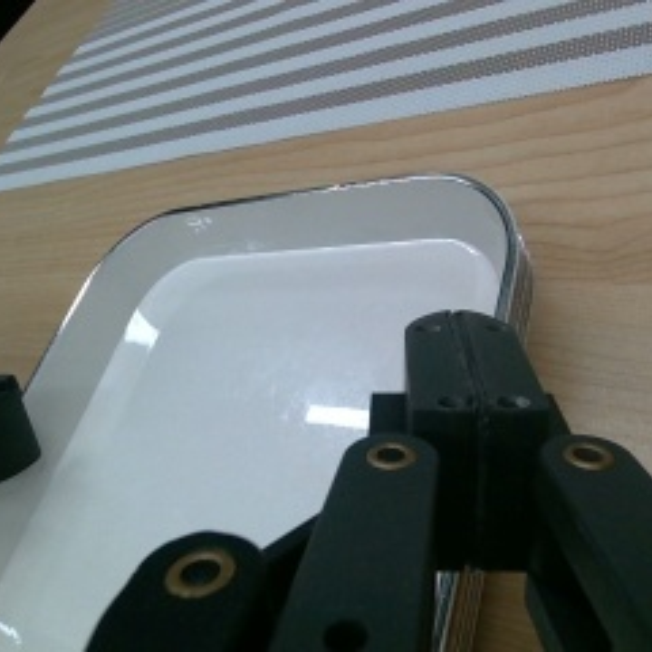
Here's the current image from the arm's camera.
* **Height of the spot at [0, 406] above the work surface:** 41 mm
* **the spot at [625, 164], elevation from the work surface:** 0 mm
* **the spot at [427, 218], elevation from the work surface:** 17 mm
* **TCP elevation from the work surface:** 39 mm
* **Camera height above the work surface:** 132 mm
